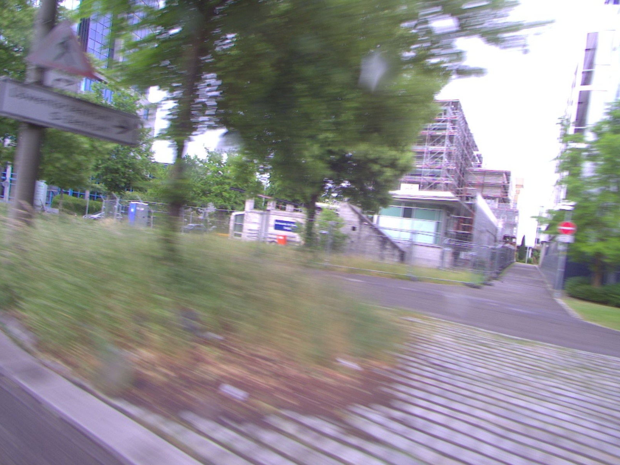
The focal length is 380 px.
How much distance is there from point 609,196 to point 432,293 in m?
10.7

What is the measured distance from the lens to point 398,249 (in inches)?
1034

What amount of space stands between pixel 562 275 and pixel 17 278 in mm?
25835

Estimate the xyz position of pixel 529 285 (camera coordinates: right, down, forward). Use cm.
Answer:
(1468, 338, 2452)

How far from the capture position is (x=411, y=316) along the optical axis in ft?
24.5

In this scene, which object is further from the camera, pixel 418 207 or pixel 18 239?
pixel 418 207

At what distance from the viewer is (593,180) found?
18.6 m

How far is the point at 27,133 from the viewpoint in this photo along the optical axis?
1103 centimetres

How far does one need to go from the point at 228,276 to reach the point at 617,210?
19293mm

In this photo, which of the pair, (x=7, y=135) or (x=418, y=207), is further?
(x=418, y=207)

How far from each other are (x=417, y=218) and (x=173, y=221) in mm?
25669

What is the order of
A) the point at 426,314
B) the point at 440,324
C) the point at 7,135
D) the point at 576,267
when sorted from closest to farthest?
the point at 440,324 → the point at 426,314 → the point at 7,135 → the point at 576,267

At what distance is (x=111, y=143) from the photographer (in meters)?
6.11

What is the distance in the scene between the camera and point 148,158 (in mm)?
36665

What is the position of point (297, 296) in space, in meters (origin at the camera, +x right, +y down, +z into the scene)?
(-0.16, 0.83, 5.16)

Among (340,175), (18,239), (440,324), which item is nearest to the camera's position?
(18,239)

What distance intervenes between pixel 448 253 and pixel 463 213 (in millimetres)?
6057

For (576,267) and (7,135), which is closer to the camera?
(7,135)

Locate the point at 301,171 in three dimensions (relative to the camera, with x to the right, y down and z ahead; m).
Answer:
(-0.14, -1.03, 6.78)

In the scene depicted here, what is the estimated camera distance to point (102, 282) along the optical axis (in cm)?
463

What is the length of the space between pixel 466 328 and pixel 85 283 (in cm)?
619

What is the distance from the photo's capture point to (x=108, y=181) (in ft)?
109

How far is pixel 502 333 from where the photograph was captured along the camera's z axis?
7.01 metres
